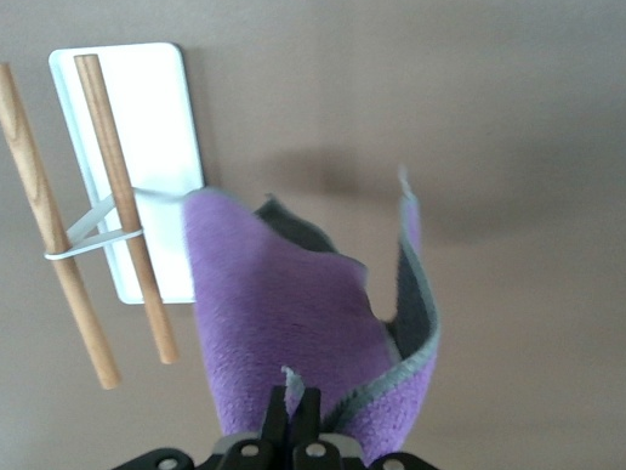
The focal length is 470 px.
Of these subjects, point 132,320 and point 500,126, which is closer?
point 500,126

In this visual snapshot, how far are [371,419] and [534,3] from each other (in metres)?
0.341

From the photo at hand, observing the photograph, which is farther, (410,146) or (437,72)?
(410,146)

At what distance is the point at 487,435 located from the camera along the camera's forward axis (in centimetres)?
54.1

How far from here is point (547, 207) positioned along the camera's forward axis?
417 mm

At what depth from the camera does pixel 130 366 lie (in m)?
0.527

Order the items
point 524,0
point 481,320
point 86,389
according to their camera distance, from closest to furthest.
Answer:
point 524,0 < point 481,320 < point 86,389

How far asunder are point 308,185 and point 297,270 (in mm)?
202

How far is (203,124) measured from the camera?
0.404 meters

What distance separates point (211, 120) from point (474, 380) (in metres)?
0.382

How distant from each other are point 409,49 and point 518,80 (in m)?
0.091

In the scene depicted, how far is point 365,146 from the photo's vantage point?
404mm

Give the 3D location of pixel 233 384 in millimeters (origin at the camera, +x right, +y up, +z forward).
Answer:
(-30, -57, 177)

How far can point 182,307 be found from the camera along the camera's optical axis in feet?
1.604

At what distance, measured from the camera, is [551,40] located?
360mm

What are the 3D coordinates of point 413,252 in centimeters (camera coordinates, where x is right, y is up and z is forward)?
(4.4, -0.8, 20.5)

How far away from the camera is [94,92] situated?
0.295m

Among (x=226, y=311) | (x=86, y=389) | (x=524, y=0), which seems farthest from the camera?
(x=86, y=389)

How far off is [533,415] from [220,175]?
436mm

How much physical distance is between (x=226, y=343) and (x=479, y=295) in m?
0.333

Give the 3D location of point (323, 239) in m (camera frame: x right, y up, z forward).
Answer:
(0.007, -0.003, 0.304)

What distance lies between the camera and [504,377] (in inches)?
19.75

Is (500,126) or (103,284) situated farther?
(103,284)
